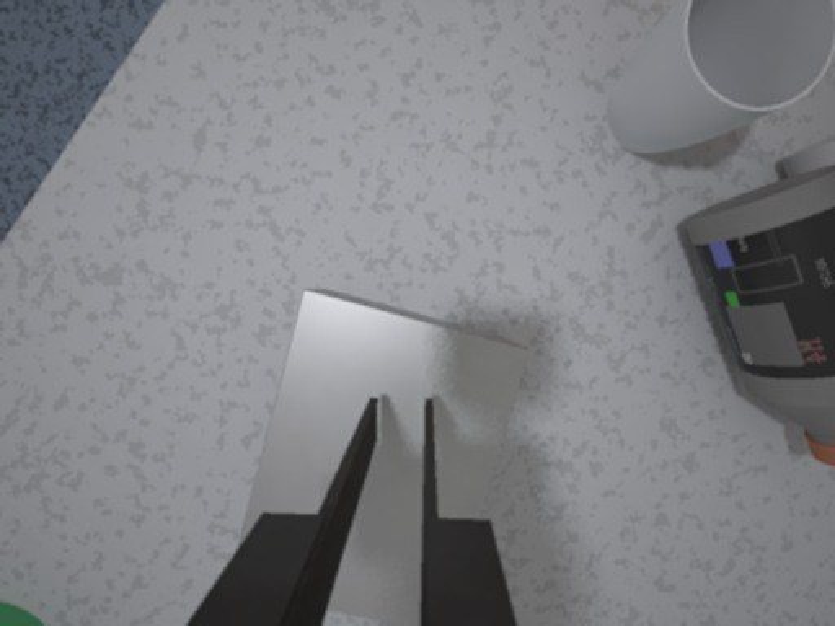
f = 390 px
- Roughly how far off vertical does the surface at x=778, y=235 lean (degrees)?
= 50
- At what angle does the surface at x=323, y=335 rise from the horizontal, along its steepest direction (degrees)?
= 0
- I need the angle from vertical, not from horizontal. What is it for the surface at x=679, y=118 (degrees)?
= 2
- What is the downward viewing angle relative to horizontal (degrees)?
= 86
